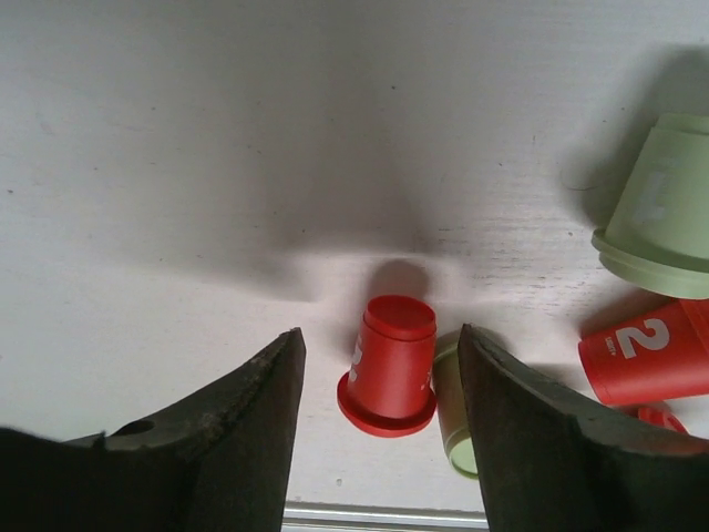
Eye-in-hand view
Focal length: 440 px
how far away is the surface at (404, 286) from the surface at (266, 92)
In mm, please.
Approx. 78 mm.
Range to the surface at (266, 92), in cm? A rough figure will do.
Approx. 12 cm.
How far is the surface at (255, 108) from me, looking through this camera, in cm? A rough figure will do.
Approx. 12 cm.
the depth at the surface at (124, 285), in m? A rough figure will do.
Approx. 0.16 m.
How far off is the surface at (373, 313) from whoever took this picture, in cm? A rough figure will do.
Approx. 14 cm.
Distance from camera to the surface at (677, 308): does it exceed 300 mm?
No.
